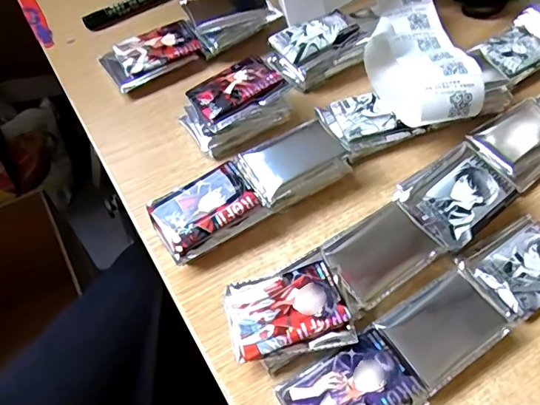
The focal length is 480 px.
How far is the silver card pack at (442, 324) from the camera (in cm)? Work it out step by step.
Edge pixels: (405, 360), (485, 295)
True size ≈ 7.9 cm
Size in pixels = √((485 - 405)² + (360 - 295)²) = 103 px
Distance = focal length · true size / size in pixels = 480 · 7.9 / 103 = 36.8 cm
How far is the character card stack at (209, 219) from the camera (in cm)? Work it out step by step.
Edge pixels: (160, 238), (252, 187)
True size ≈ 8.9 cm
Size in pixels = √((252 - 160)² + (238 - 187)²) = 105 px
Distance = focal length · true size / size in pixels = 480 · 8.9 / 105 = 40.7 cm
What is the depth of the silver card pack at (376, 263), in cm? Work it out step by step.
Edge pixels: (357, 308), (438, 244)
True size ≈ 8.6 cm
Size in pixels = √((438 - 357)² + (308 - 244)²) = 103 px
Distance = focal length · true size / size in pixels = 480 · 8.6 / 103 = 40.1 cm
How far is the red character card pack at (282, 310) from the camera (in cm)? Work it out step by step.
Edge pixels: (229, 325), (347, 299)
True size ≈ 9.1 cm
Size in pixels = √((347 - 229)² + (325 - 299)²) = 121 px
Distance = focal length · true size / size in pixels = 480 · 9.1 / 121 = 36.1 cm
